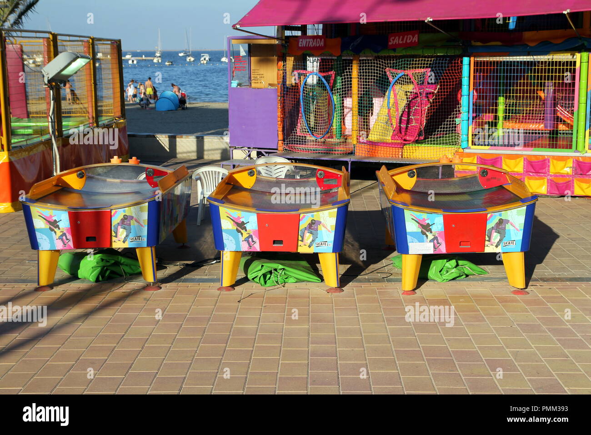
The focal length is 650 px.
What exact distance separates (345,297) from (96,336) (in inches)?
99.2

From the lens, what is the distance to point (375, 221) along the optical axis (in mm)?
9984

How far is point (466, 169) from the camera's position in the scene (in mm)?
8117

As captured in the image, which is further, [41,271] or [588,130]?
[588,130]

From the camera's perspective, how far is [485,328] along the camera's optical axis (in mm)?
5977

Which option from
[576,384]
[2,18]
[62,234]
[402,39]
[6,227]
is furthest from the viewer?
[2,18]

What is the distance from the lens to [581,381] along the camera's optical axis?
4.93 m

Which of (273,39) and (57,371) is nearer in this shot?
(57,371)

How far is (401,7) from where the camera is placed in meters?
11.6

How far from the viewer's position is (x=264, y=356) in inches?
216

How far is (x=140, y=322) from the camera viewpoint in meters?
6.21

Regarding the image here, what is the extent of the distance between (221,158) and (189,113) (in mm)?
12402

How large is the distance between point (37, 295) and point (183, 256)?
1957mm

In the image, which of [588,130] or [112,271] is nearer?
[112,271]

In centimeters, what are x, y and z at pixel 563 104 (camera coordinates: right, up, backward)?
(556, 233, -1353)

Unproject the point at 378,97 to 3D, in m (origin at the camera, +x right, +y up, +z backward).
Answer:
(1.68, 2.44, -13.29)

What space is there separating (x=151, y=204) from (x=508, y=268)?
3855 mm

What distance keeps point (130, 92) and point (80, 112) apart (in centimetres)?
2043

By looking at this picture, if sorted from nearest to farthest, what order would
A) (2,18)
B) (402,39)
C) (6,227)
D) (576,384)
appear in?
(576,384), (6,227), (402,39), (2,18)

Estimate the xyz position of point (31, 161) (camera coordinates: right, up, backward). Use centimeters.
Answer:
(-449, 95, -1107)

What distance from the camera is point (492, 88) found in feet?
42.6

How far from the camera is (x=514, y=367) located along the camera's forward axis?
519cm

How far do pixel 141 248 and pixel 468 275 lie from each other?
3675 mm
